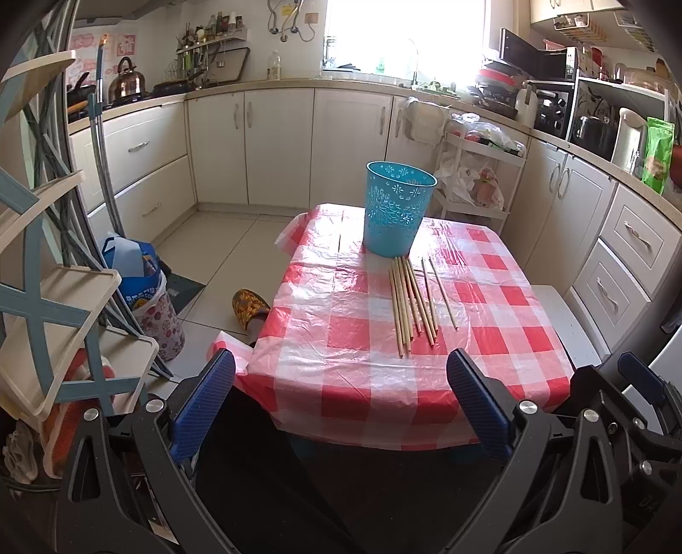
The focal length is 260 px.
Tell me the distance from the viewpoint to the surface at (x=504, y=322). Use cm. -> 38.1
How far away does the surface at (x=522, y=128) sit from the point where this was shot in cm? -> 93.8
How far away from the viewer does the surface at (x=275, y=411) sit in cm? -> 29.8
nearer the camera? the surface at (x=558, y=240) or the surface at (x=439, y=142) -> surface at (x=558, y=240)
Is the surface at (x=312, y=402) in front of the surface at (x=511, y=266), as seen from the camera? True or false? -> true
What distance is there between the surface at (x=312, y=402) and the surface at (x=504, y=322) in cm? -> 33.6
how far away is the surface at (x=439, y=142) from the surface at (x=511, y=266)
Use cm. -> 74.8
